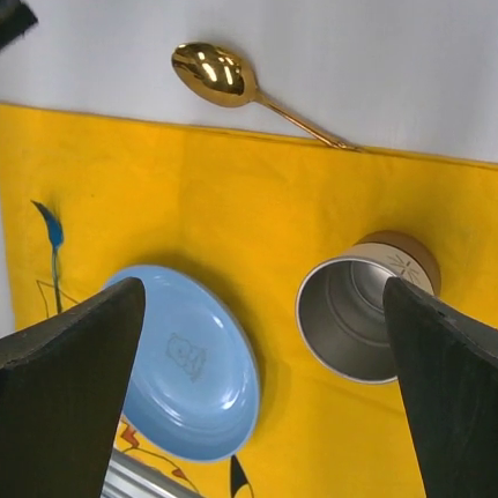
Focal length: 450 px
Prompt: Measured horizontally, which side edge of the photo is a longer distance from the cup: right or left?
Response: left

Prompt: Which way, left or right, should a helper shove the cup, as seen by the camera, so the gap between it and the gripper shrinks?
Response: left

